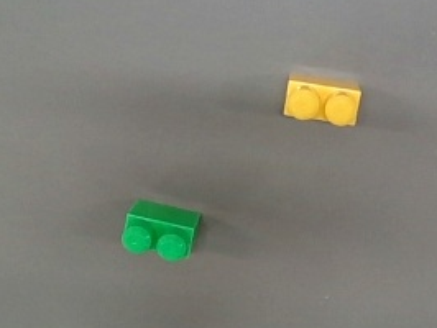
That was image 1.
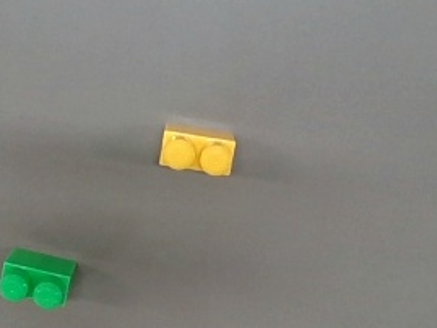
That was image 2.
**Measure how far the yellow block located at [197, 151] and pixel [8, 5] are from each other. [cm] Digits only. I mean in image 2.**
21.1

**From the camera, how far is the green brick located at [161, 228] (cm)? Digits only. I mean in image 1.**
59.7

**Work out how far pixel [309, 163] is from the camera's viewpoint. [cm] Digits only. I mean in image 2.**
59.8

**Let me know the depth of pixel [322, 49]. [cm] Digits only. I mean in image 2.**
57.1

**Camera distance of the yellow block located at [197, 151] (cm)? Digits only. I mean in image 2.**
54.6

